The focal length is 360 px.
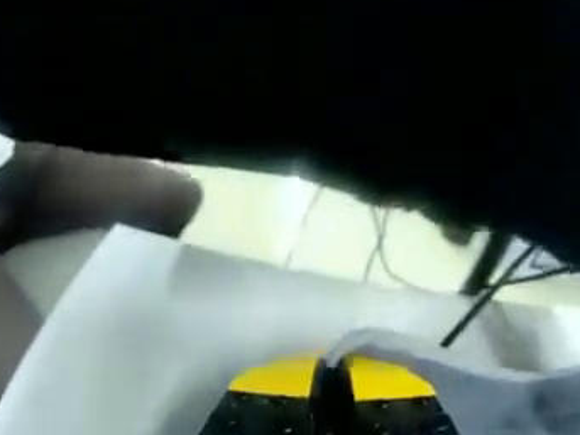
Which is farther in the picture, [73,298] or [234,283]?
[234,283]

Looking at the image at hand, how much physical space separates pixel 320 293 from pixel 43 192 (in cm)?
44.2

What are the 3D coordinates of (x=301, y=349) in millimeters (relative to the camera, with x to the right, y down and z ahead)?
(5, 70, 182)

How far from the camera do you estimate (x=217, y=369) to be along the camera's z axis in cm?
15.9

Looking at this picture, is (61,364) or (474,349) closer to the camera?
(61,364)

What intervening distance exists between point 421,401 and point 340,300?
0.461 feet

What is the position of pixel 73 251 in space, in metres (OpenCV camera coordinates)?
(-0.287, 0.049, 0.412)

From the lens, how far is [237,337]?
0.587 feet

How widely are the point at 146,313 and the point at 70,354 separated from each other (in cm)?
4.9

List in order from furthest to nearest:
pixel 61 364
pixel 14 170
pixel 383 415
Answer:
pixel 14 170
pixel 61 364
pixel 383 415

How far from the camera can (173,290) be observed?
19.5cm

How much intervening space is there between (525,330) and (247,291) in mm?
214

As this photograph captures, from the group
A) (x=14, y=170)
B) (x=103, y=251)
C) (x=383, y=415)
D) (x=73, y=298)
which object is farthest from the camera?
(x=14, y=170)

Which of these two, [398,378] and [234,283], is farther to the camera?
[234,283]

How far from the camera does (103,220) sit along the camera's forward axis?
1.599 ft

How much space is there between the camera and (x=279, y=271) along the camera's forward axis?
23.3 cm

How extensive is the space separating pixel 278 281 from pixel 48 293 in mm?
302

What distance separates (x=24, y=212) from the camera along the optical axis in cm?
40.4

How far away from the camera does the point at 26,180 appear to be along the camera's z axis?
0.425 metres

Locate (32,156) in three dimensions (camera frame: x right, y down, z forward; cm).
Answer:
(-41.0, -8.7, 45.5)

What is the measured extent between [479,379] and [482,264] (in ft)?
1.156

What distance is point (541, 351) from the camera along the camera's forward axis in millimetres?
210

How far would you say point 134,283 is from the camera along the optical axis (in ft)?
0.623
